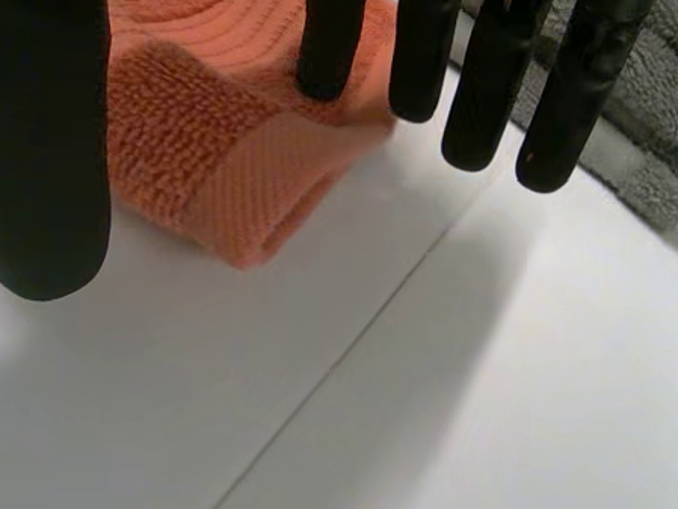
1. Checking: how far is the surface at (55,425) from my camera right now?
113 millimetres
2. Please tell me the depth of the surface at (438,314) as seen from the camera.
162 millimetres
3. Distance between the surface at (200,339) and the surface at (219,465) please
27 millimetres
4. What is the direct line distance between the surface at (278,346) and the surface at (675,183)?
181 millimetres
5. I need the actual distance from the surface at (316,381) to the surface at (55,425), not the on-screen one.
54 millimetres
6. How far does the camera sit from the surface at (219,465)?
121 millimetres
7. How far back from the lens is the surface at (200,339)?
129 millimetres
